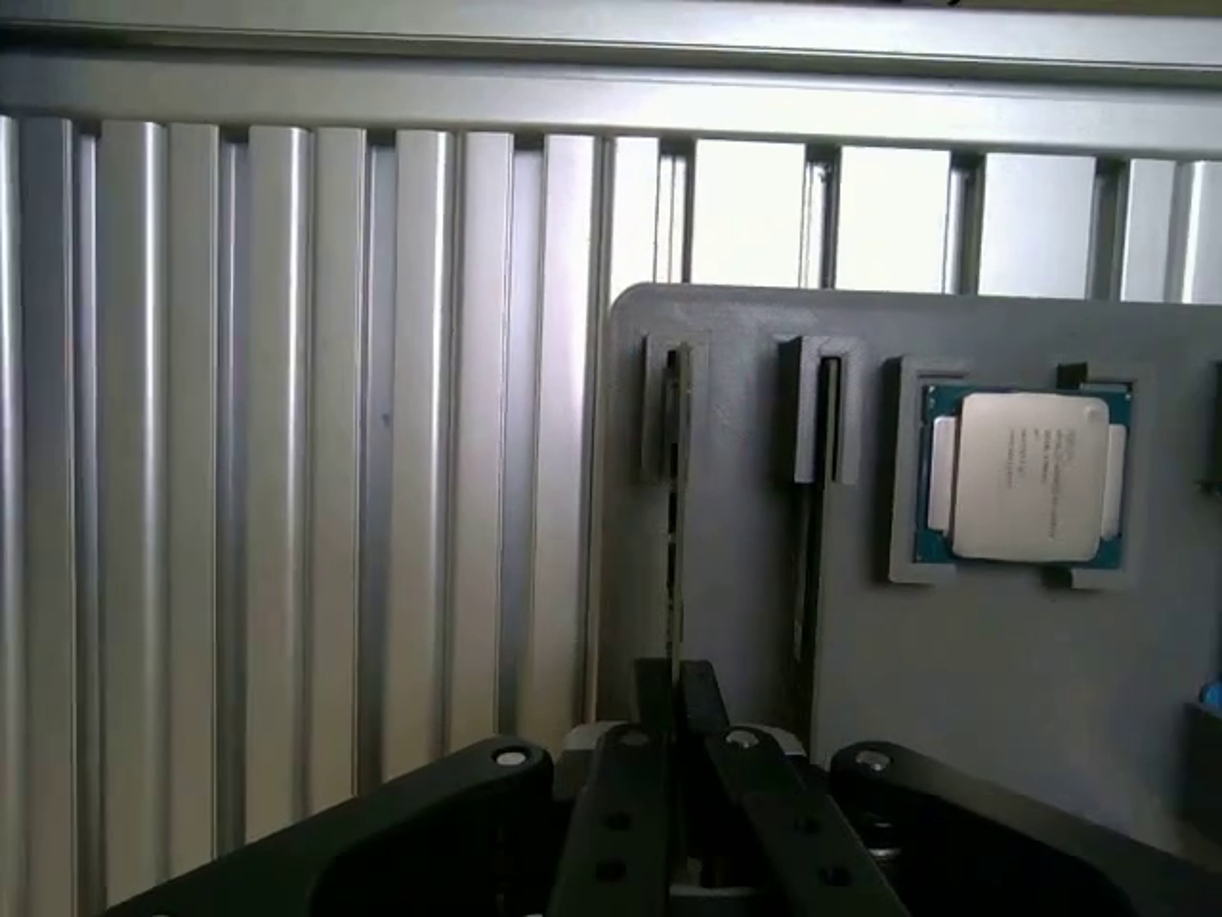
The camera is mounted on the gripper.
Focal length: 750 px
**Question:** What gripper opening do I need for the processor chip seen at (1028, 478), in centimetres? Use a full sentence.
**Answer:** In reality, the processor chip seen at (1028, 478) is 3.8 cm wide.

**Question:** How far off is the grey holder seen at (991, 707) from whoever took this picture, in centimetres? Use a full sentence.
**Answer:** Relative to the camera, the grey holder seen at (991, 707) sits at a depth of 20.2 cm.

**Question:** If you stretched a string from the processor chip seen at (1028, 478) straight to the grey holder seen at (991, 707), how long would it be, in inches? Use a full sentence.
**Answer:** The Euclidean distance from the processor chip seen at (1028, 478) to the grey holder seen at (991, 707) measures 2.5 in.

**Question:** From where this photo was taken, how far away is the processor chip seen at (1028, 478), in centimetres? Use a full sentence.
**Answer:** From the viewpoint of this photo, the processor chip seen at (1028, 478) is 18.6 cm away.

